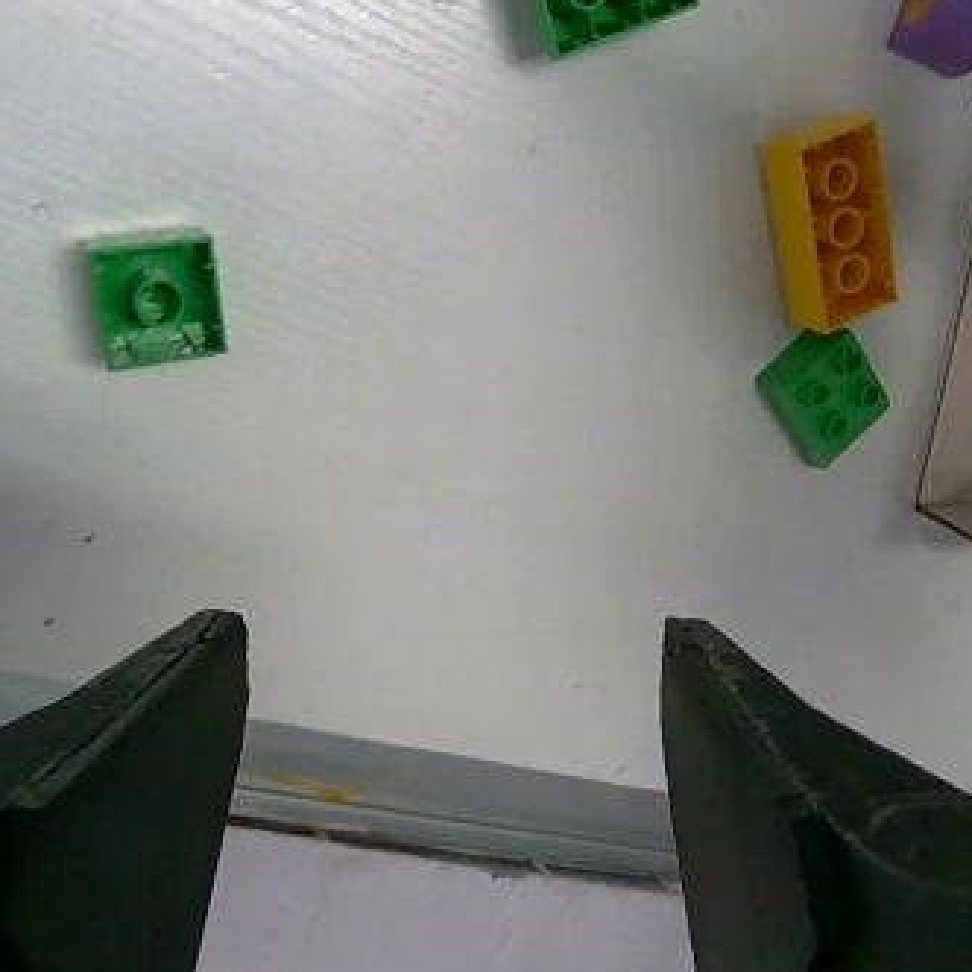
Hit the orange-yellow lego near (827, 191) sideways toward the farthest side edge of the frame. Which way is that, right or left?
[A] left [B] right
A
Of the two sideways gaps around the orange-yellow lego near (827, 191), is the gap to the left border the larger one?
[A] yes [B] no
A
